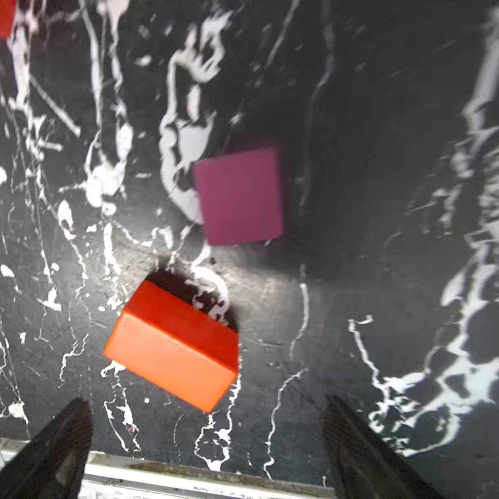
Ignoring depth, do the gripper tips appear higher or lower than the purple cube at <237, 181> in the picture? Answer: Lower
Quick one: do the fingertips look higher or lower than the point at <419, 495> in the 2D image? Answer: Higher
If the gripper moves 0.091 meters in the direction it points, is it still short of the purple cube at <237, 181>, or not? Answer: No
